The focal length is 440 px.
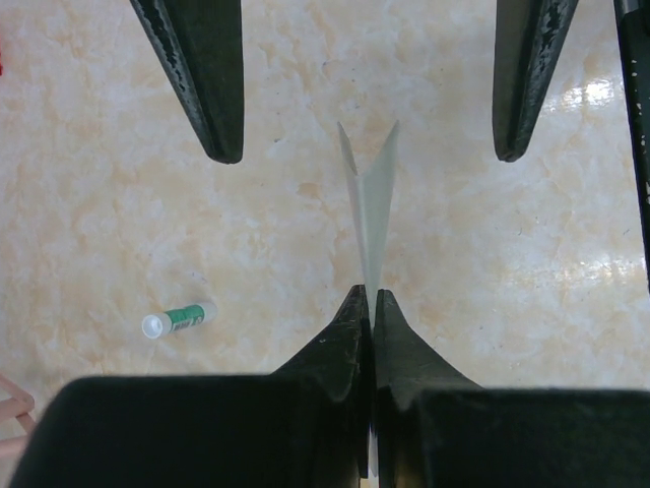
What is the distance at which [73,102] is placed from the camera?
0.51 meters

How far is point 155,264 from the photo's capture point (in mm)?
474

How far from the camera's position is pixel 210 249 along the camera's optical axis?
0.45 metres

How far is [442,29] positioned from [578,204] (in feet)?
0.62

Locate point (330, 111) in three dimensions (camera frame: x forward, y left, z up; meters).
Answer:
(0.408, -0.006, 0.123)

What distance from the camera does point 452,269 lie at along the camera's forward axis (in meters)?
0.37

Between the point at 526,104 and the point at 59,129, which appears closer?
the point at 526,104

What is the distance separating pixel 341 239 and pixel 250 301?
11.1 cm

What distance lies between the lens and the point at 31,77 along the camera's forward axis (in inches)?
20.71

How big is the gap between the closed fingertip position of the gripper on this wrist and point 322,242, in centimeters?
26.5

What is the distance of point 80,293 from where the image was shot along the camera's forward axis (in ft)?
1.66

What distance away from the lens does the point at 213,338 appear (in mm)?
452

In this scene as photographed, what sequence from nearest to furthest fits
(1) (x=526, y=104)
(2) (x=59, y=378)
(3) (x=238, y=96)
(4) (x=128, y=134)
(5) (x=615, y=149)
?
(1) (x=526, y=104)
(3) (x=238, y=96)
(5) (x=615, y=149)
(4) (x=128, y=134)
(2) (x=59, y=378)

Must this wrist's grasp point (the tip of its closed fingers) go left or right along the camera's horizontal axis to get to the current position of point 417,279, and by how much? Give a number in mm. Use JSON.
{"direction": "right", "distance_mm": 67}

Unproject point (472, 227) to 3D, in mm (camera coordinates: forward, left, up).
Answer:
(367, -128, 14)

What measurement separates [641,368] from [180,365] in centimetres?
42.5

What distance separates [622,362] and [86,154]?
560 millimetres

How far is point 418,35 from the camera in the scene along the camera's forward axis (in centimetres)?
38.0

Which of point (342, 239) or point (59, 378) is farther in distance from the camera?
point (59, 378)

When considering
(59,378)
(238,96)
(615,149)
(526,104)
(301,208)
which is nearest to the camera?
(526,104)

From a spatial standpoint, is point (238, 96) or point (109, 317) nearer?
point (238, 96)

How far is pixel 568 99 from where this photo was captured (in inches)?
13.38

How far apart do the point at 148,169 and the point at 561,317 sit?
16.61 inches

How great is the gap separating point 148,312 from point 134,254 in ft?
0.20

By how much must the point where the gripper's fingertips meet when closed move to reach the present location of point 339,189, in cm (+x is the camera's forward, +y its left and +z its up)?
(25.8, 0.2, 6.9)

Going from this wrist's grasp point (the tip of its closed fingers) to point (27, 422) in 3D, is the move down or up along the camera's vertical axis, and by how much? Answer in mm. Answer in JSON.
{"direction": "down", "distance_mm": 153}

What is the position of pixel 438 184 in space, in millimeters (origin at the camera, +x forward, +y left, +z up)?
(376, -99, 52)
